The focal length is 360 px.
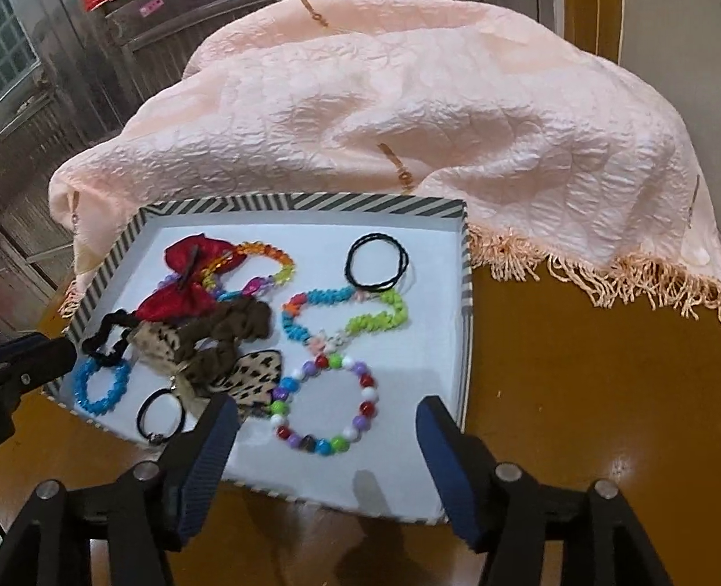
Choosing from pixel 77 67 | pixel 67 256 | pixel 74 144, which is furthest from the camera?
pixel 67 256

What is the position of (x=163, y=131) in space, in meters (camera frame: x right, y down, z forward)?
(-0.184, -0.159, 0.278)

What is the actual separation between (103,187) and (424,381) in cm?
39.5

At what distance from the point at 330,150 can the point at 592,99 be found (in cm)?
23.4

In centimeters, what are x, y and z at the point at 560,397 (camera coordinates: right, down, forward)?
(13.7, 6.8, 20.6)

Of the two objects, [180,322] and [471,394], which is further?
[180,322]

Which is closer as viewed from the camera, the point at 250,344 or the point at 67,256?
the point at 250,344

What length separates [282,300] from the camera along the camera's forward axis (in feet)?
0.90

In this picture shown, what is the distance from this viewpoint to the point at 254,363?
236 mm

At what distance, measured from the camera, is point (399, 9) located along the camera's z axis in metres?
0.34

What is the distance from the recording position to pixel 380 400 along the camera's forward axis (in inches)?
8.62

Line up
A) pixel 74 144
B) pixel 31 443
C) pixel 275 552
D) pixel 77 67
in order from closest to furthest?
pixel 275 552, pixel 31 443, pixel 77 67, pixel 74 144

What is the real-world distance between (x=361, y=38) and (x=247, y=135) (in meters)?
0.18

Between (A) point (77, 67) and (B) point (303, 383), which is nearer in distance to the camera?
(B) point (303, 383)

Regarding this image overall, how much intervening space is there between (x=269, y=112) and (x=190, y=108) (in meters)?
0.09

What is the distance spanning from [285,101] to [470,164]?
0.555 ft

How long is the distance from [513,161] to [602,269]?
118 mm

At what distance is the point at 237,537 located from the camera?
6.83 inches

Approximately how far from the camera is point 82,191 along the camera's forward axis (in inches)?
11.62

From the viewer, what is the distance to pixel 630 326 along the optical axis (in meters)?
0.23

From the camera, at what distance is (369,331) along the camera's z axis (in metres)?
0.25

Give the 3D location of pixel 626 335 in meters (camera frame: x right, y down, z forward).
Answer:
(0.212, 0.030, 0.222)

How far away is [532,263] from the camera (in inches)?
10.69
